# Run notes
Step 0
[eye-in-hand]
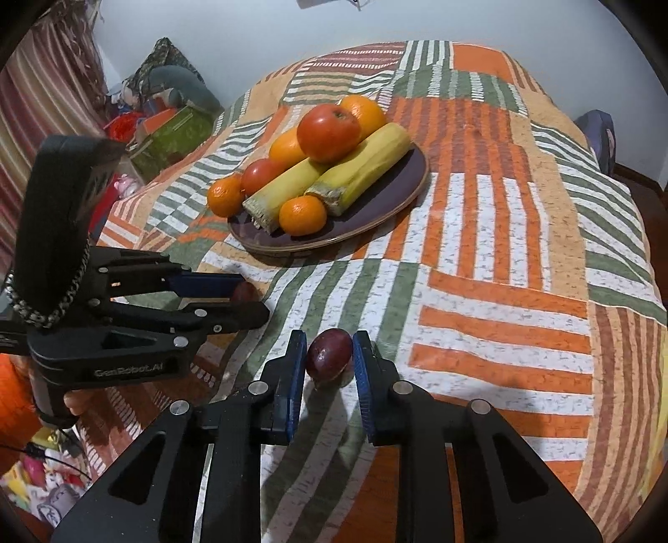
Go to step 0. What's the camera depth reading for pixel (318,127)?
Looks like 17.0 cm.
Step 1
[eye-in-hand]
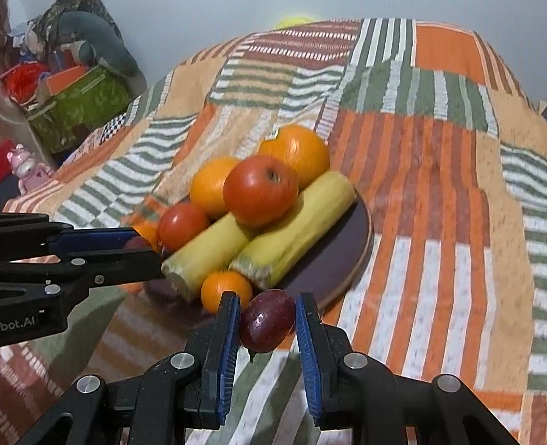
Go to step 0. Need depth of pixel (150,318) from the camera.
Its depth is about 10.1 cm.
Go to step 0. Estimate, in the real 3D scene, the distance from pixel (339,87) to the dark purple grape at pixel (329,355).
Looks like 44.4 cm.
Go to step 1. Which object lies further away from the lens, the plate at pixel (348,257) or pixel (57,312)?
The plate at pixel (348,257), by depth.
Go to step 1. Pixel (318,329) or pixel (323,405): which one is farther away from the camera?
Pixel (318,329) is further.
